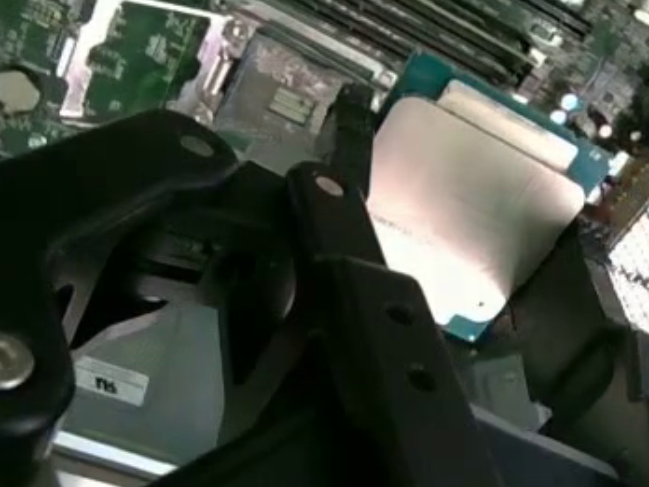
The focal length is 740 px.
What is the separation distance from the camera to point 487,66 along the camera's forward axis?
0.334 m

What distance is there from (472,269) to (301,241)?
6.1cm

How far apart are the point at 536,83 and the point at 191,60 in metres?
0.156

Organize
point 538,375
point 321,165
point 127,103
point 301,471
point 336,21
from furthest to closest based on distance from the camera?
point 127,103 > point 336,21 > point 538,375 > point 321,165 > point 301,471

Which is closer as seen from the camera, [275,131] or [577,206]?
[577,206]

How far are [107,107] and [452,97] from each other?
10.31 inches

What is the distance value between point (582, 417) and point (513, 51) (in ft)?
0.815

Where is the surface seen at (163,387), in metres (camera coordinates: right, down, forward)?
(-0.065, 0.059, 0.311)

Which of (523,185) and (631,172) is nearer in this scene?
(523,185)

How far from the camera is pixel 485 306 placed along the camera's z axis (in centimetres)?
15.4

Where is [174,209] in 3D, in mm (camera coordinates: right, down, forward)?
(-20, -4, 101)

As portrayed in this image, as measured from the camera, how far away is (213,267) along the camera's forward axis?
0.348ft

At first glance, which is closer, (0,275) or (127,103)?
(0,275)

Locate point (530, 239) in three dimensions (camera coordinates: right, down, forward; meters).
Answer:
(0.041, -0.001, 0.144)

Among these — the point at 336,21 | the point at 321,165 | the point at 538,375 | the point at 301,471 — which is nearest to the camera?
the point at 301,471

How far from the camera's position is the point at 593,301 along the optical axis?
12.7 centimetres

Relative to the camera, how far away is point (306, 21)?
330mm

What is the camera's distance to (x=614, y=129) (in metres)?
0.350

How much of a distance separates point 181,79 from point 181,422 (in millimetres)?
154

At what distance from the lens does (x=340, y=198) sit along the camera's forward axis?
0.354 feet

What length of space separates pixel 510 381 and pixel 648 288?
0.421 ft

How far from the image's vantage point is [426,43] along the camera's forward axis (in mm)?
332

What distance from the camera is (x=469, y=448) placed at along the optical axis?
0.071 metres
